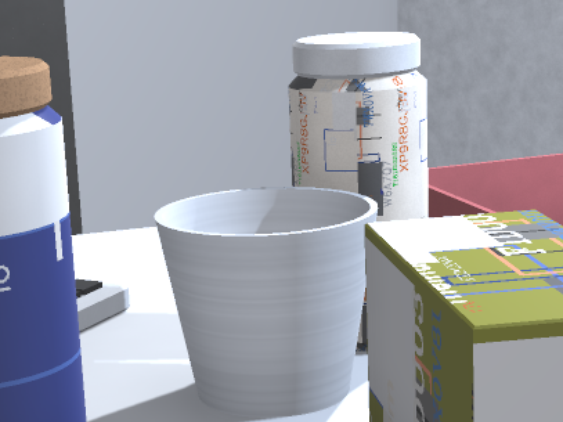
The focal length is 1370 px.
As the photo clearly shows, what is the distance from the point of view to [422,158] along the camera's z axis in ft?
2.015

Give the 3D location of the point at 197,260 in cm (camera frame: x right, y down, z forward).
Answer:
(-3.3, 1.9, 52.8)

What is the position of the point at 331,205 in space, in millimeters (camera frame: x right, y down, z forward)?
(21, -2, 590)

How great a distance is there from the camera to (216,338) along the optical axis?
53.8 centimetres

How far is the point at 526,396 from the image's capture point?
0.390 metres

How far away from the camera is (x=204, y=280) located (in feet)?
1.740

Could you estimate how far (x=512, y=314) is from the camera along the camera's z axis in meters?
0.393

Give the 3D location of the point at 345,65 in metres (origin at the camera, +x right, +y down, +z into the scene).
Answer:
(0.027, -0.062, 0.592)

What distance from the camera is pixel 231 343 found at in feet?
1.758

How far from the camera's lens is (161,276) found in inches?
30.15

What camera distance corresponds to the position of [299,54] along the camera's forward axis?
23.84 inches

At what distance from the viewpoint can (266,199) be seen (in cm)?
60.1
